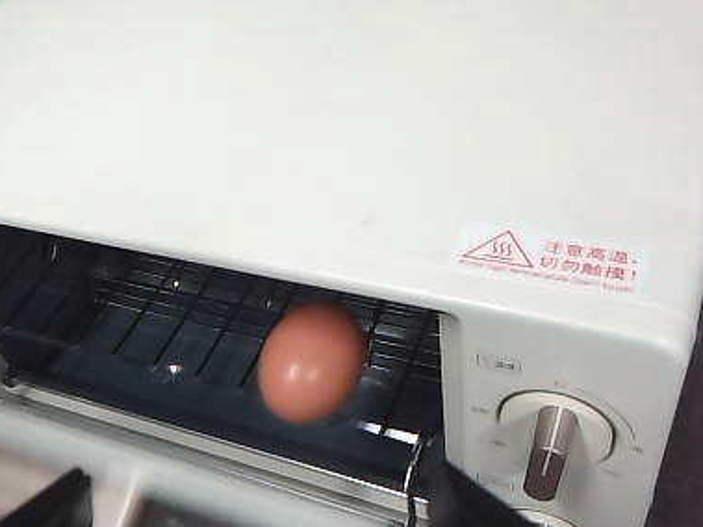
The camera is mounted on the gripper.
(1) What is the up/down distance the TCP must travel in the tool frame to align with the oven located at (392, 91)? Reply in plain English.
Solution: Looking through the wrist camera, the vertical separation between the gripper's forward line and the oven is 26 millimeters up.
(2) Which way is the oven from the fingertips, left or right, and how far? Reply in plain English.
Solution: Taken left-right from the claw, the oven is located 53 millimeters right.
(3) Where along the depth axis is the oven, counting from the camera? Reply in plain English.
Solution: The distance between the lens and the oven is 332 millimeters.
